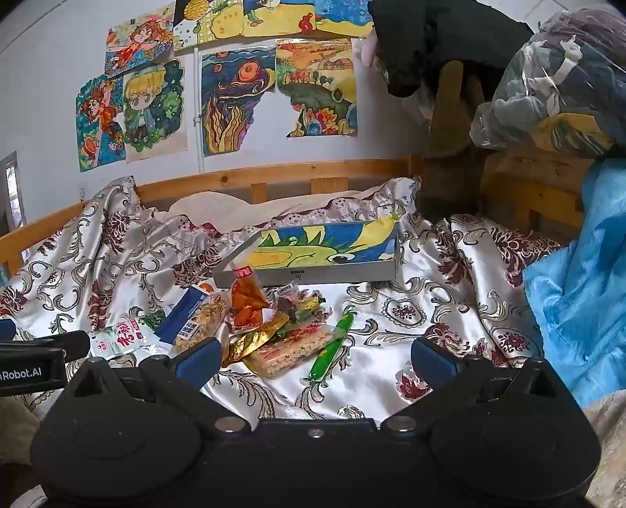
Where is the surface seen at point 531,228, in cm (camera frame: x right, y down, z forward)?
(39.9, -7.7, 43.3)

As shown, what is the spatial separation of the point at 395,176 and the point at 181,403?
96.7 centimetres

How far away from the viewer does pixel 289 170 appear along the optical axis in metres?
0.885

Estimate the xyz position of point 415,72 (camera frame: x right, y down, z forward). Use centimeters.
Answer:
(21.9, -43.8, 51.3)

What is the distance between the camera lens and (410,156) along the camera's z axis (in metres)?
0.875

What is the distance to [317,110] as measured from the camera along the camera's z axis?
87.4 centimetres

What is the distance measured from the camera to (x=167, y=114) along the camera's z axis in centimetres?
81.9

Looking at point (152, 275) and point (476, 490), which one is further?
point (152, 275)

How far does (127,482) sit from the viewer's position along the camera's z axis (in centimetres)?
3.1

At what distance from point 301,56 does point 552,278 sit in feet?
3.135

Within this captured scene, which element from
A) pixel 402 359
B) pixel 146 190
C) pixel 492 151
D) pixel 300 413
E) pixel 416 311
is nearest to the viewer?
pixel 300 413

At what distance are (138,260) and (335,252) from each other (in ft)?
1.451

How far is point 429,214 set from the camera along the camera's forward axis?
580 millimetres

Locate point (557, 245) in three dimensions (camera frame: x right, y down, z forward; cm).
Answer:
(35.4, -3.5, 32.0)

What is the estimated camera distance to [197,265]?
2.113 feet

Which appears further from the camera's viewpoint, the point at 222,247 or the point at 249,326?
the point at 222,247

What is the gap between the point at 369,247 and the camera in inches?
24.57

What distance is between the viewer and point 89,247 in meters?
0.525

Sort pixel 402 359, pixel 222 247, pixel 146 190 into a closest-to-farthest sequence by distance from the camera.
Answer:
1. pixel 402 359
2. pixel 222 247
3. pixel 146 190

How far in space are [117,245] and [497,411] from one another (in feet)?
2.774

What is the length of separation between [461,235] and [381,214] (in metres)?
0.293

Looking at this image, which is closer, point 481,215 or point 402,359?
point 402,359

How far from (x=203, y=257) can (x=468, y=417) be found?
69.6 cm
